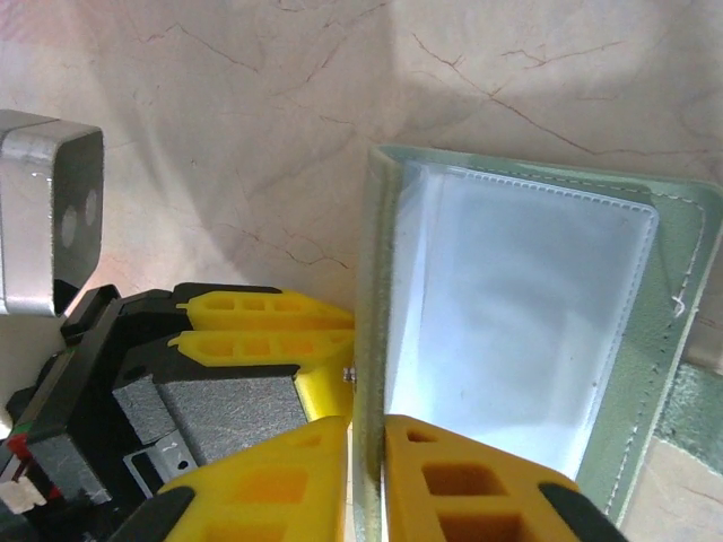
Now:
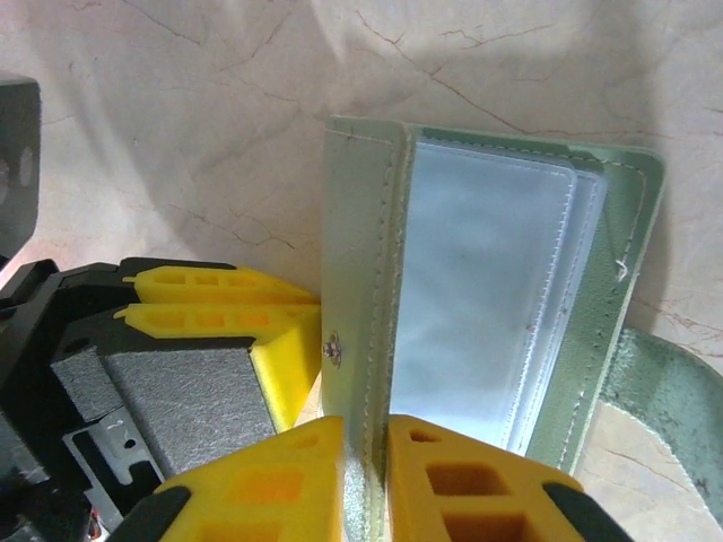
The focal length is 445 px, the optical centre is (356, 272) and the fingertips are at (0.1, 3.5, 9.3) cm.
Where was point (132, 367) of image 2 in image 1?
[185, 395]
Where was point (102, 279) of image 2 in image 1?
[157, 306]
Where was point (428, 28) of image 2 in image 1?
[488, 49]
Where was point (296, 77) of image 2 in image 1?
[351, 100]
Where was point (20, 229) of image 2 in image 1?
[86, 264]
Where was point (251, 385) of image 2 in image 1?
[296, 411]
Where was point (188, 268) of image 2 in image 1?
[236, 292]
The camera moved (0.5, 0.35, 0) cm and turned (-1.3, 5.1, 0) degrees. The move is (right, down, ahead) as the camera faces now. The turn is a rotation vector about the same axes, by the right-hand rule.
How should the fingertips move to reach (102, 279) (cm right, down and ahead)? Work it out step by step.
Same point in image 1: (157, 306)
Lens distortion: too large to triangulate
Estimated depth ≈ 13.9 cm
Right of the camera = (x − centre x) × depth / focal length = (102 − 356) × 13.9 / 445 = -7.9 cm
Down from the camera = (y − centre y) × depth / focal length = (279 − 272) × 13.9 / 445 = 0.2 cm
Offset = (right, down, depth) − fingertips = (-7.9, 0.2, 13.9) − (0.1, 3.5, 9.3) = (-8.0, -3.3, 4.6) cm
Between the fingers? no
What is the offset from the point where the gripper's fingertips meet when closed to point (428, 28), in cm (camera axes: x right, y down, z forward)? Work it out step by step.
Same point in image 1: (488, 49)
Lens distortion: small
With the camera's turn undone = (488, 49) rotated by (1.3, -5.1, 0) degrees = (447, 41)
Parallax in x = 447 − 428 = 19 px
Pixels from centre = 447 − 356 = 91 px
Depth = (focal length × move right − pixels from centre × move ahead) / parallax = (445 × 0.5 − 91 × 0) / 19 = (222.5 − 0) / 19 = 222.5 / 19 = 11.7 cm
Right of the camera = (x − centre x) × depth / focal length = (428 − 356) × 11.7 / 445 = 1.9 cm
Down from the camera = (y − centre y) × depth / focal length = (28 − 272) × 11.7 / 445 = -6.4 cm
Offset = (right, down, depth) − fingertips = (1.9, -6.4, 11.7) − (0.1, 3.5, 9.3) = (1.8, -9.9, 2.4) cm
Between the fingers? no
